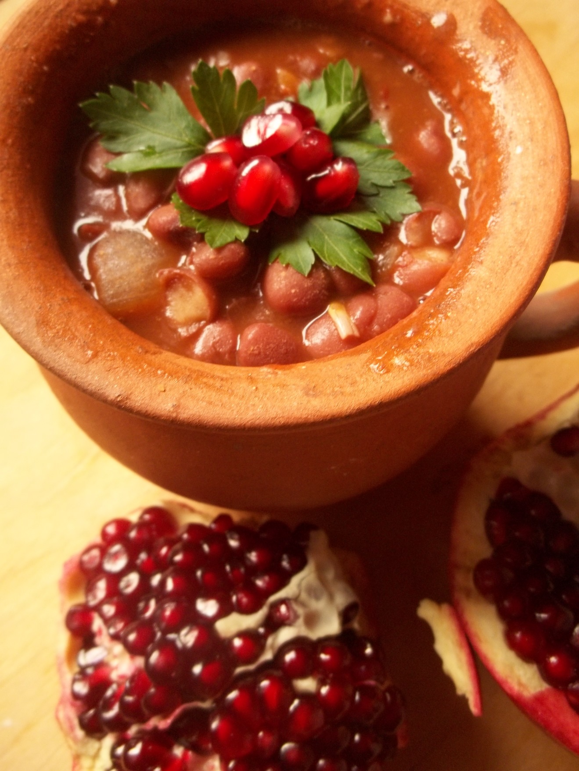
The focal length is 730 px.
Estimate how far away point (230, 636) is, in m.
0.147
